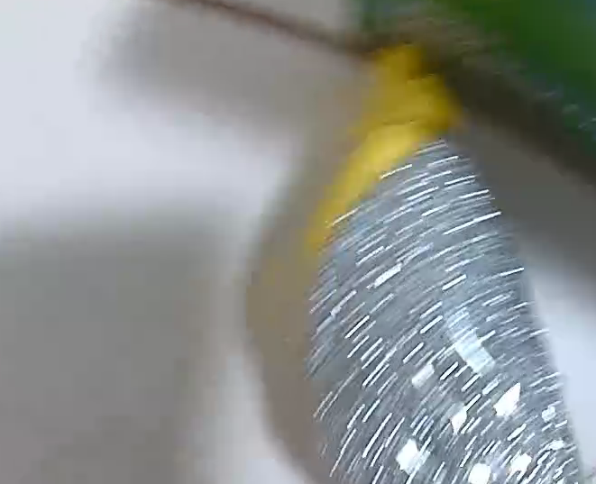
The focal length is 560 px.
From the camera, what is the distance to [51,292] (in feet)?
0.417

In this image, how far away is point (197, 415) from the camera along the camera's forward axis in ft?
0.398

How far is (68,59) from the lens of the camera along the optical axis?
134 millimetres

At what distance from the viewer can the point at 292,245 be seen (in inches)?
4.94

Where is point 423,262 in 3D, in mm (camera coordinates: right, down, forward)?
(25, 4, 108)

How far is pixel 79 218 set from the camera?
0.422 ft

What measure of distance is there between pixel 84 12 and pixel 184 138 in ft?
0.171

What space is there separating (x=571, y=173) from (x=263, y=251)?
0.077 metres

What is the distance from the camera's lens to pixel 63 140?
0.131 metres

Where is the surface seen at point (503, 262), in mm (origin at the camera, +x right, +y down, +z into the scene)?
(43, 3, 111)

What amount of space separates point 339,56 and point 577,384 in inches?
3.85

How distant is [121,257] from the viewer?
127mm

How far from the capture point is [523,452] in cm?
9.9

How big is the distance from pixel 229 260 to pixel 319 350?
0.032 meters

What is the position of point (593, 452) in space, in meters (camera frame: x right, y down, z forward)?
(0.074, 0.049, 0.115)

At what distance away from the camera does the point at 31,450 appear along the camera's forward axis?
0.403 feet

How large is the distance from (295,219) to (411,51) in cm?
4.8

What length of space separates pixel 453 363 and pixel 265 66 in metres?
0.082
